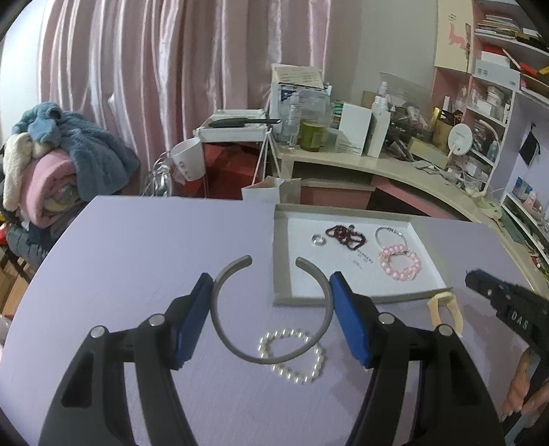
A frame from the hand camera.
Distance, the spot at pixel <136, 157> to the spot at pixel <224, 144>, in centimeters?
53.5 cm.
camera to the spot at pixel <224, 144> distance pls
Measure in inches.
31.8 in.
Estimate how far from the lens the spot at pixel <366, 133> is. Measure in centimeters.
71.7 cm.
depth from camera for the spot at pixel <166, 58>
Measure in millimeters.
633 mm.
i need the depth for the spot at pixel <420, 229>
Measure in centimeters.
41.9 cm.
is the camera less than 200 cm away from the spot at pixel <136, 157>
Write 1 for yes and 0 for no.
1
